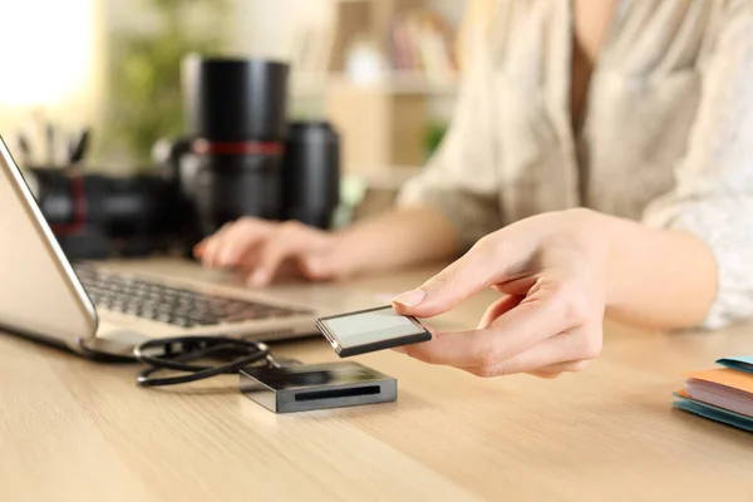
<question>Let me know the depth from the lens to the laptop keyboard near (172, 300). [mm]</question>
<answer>Depth: 901 mm.</answer>
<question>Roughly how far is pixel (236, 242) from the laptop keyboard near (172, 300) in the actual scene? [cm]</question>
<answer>Roughly 15.2 cm.</answer>
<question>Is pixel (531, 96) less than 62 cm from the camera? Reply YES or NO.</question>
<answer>NO</answer>
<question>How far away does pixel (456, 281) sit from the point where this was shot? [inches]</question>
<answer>About 28.3 in from the camera.</answer>
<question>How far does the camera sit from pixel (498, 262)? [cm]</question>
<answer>Roughly 72.8 cm from the viewpoint.</answer>
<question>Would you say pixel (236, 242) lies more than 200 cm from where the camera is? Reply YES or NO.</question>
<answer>NO</answer>
